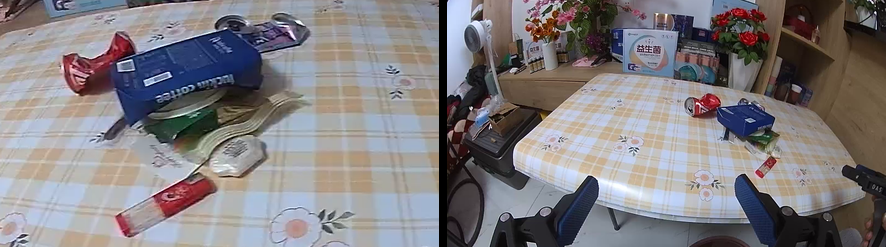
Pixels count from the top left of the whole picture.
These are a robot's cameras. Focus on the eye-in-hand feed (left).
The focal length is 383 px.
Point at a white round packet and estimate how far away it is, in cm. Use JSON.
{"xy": [236, 157], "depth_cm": 33.0}
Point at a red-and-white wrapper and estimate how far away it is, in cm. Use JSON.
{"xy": [165, 206], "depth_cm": 30.4}
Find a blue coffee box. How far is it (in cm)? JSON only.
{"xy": [190, 75], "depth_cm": 36.1}
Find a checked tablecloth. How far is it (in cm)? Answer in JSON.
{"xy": [377, 137], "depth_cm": 34.8}
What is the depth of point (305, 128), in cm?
36.7
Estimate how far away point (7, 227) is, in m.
0.309
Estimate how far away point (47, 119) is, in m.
0.437
